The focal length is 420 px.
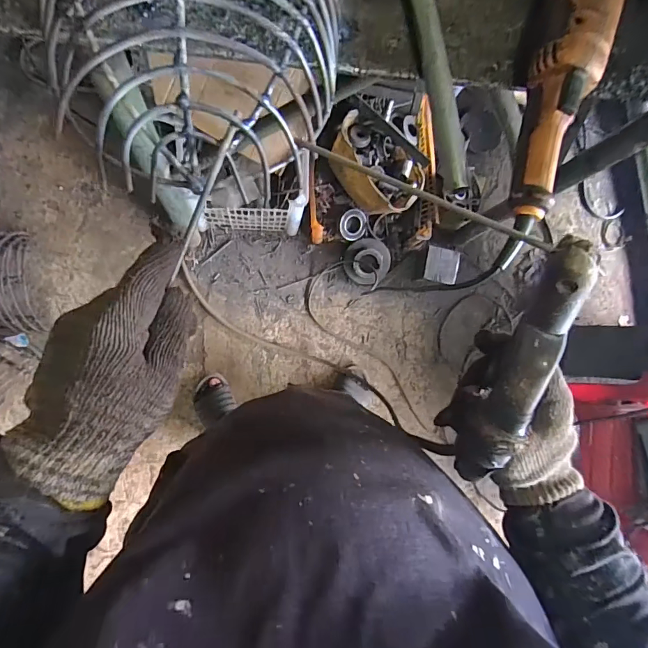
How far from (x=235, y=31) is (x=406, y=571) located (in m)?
0.434

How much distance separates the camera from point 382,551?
22.6 cm

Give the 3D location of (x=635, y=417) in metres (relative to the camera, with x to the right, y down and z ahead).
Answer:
(0.842, 0.253, 1.146)

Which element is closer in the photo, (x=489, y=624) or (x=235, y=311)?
(x=489, y=624)

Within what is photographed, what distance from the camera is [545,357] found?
0.814 feet

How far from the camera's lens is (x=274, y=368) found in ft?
4.115

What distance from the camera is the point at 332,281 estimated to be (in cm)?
128.2

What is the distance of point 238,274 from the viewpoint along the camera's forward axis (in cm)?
125.6

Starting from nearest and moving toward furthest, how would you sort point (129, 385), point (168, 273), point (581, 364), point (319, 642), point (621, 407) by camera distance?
point (319, 642), point (129, 385), point (168, 273), point (621, 407), point (581, 364)

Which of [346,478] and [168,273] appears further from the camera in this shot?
[168,273]

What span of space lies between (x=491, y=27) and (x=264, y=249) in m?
0.910

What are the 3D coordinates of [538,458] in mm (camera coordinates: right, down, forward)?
(155, 98, 308)

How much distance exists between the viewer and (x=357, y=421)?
0.322 m

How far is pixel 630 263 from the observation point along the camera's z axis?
1.451 meters

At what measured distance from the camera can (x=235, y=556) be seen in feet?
0.726

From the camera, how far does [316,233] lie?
1170 millimetres

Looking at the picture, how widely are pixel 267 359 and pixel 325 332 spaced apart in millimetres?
190

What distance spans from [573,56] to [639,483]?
1179mm

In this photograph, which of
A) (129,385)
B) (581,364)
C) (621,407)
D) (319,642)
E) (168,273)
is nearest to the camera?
(319,642)

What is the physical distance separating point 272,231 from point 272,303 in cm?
21.1

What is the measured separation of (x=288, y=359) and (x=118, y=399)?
3.328 ft

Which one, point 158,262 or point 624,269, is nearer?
point 158,262

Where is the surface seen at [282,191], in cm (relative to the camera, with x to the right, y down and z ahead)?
(-10.8, -34.4, 110.5)
